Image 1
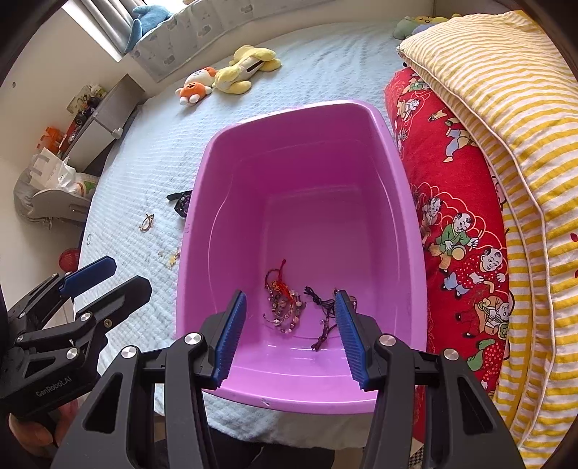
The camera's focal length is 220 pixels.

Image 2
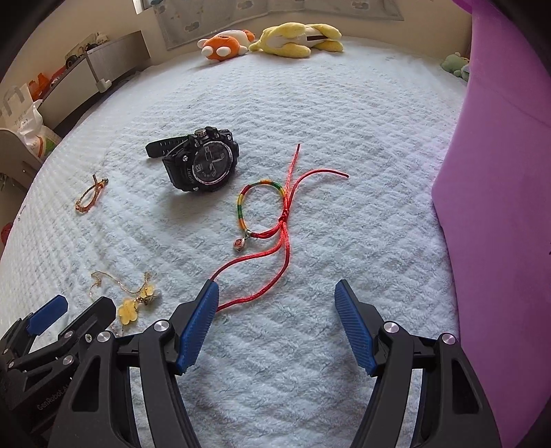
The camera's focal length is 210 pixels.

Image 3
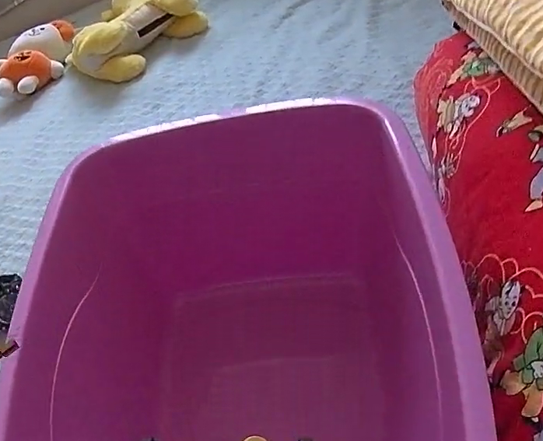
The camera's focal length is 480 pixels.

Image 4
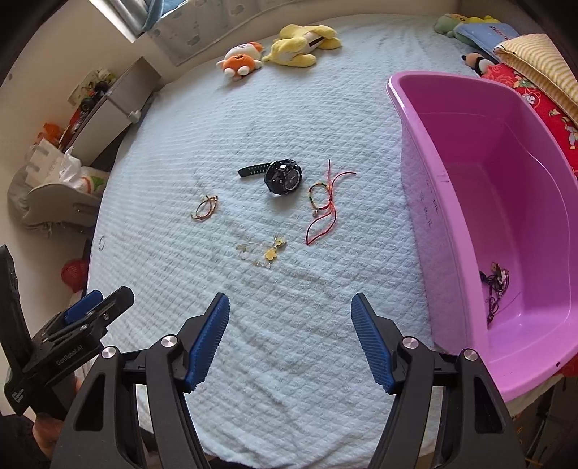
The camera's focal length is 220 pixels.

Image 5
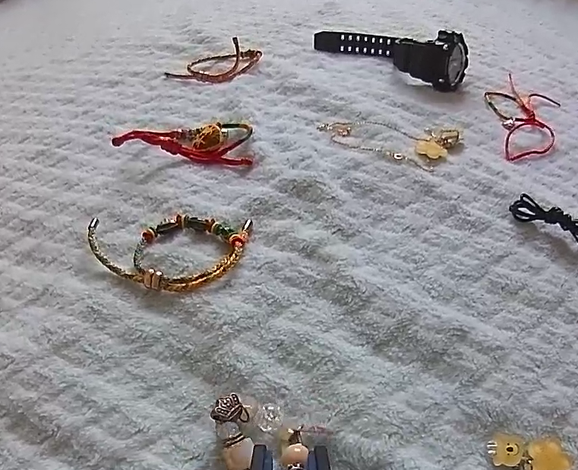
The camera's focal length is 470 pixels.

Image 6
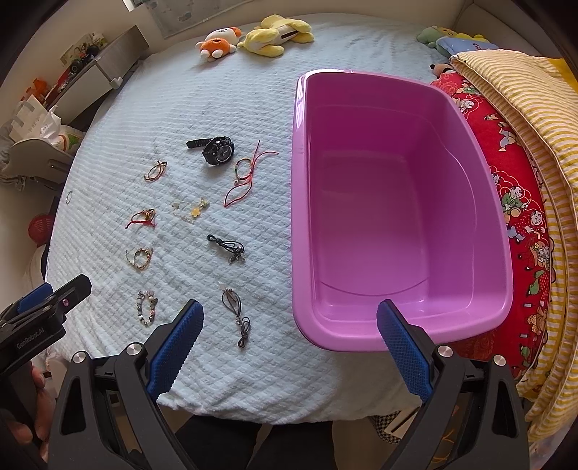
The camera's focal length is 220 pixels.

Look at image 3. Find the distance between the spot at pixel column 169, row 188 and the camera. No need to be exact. 38 centimetres
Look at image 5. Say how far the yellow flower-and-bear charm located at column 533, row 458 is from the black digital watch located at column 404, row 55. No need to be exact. 31 centimetres
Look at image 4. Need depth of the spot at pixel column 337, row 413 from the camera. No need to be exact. 26 centimetres
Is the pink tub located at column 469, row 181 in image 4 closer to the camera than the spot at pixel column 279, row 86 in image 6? yes
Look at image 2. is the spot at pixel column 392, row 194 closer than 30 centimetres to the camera yes
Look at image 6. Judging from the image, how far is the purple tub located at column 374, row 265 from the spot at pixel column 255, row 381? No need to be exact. 28 centimetres
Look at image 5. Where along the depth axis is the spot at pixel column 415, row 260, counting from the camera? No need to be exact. 21 centimetres
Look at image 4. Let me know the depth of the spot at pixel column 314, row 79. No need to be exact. 47 centimetres
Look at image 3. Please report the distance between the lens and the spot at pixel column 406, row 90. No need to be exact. 62 centimetres
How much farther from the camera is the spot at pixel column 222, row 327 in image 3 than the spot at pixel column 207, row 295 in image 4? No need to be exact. 6 centimetres
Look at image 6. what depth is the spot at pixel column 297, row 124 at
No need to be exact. 22 centimetres
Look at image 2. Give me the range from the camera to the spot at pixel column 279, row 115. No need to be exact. 22 centimetres
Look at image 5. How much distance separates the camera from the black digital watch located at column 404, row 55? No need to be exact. 35 centimetres
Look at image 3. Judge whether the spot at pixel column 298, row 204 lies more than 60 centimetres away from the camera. no
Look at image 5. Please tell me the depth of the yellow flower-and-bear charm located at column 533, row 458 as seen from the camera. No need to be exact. 14 centimetres
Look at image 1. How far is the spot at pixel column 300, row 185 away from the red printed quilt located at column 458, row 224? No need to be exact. 30 centimetres
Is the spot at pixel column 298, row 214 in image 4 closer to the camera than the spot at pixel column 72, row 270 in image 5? no
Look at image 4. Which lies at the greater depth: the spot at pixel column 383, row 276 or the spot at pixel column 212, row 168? the spot at pixel column 212, row 168
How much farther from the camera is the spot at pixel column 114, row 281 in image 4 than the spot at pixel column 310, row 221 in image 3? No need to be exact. 9 centimetres
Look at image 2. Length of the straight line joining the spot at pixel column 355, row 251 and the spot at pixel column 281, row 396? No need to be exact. 10 centimetres
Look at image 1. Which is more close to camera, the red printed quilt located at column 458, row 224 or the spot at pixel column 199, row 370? the spot at pixel column 199, row 370
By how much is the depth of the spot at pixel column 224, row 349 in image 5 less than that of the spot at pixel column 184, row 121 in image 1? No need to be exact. 49 centimetres
